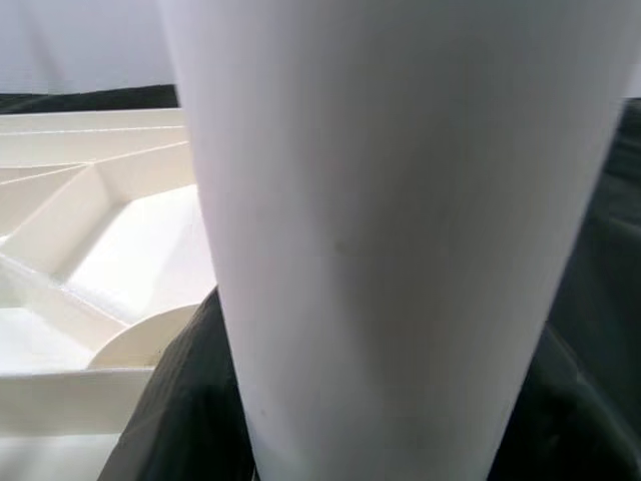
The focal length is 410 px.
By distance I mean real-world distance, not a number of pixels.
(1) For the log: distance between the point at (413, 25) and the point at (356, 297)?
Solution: The point at (413, 25) and the point at (356, 297) are 2.9 centimetres apart.
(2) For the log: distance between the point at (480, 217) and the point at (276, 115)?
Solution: The point at (480, 217) and the point at (276, 115) are 2.4 centimetres apart.
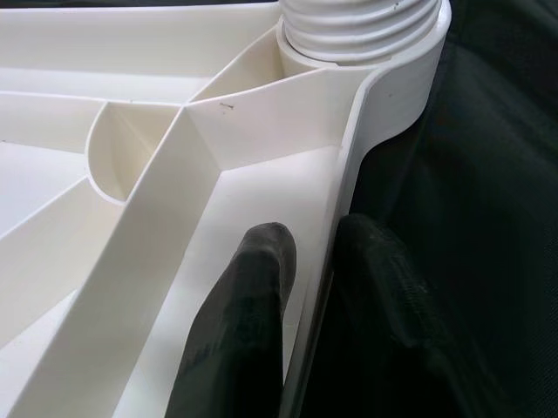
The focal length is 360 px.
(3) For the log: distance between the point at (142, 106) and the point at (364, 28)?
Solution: The point at (142, 106) and the point at (364, 28) are 8.7 centimetres apart.
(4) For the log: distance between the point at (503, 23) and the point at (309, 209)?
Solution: The point at (503, 23) and the point at (309, 209) are 11.1 centimetres apart.
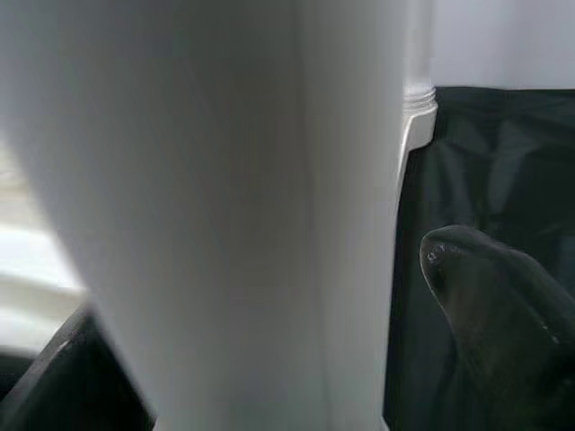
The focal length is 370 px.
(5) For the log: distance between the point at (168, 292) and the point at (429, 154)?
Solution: The point at (168, 292) and the point at (429, 154) are 32.4 centimetres apart.
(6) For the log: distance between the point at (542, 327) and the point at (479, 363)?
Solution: The point at (542, 327) and the point at (479, 363) are 1.6 centimetres apart.
